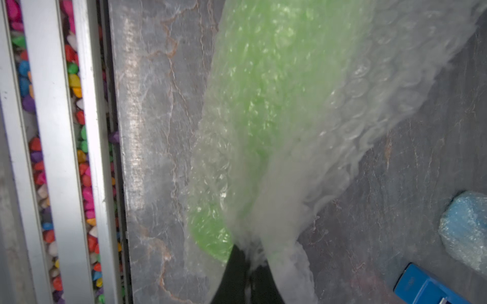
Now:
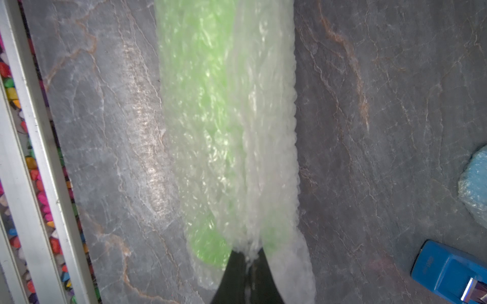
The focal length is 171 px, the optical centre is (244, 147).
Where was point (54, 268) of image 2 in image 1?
[87, 266]
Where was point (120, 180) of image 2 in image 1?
[174, 186]
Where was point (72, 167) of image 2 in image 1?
[129, 167]
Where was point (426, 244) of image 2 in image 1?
[409, 266]
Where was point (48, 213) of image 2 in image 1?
[90, 210]
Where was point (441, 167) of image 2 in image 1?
[431, 205]
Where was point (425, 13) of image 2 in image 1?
[445, 79]
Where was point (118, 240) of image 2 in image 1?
[161, 245]
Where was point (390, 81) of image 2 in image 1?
[411, 130]
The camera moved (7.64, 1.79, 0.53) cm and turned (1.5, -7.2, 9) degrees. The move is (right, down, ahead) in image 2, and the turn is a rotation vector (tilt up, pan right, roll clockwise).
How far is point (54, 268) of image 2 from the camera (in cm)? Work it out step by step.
Match in image 1: (87, 266)
Lens distortion: small, but non-square pixels can throw off triangulation
Depth by eye ~ 16.0 cm
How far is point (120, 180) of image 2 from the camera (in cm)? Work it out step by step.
Match in image 1: (174, 186)
Lens distortion: small
With the camera's turn undone = (174, 186) rotated by (-1.5, 7.2, -9) degrees = (204, 198)
Shift in x = 204 - 120 = 84 px
Pixels from centre = 204 - 244 = -40 px
Depth = (focal length * move right - pixels from centre * move ahead) / shift = (171 * 7.64 - (-40) * 0.53) / 84 = (1306.44 - (-21.2)) / 84 = 1327.64 / 84 = 15.8 cm
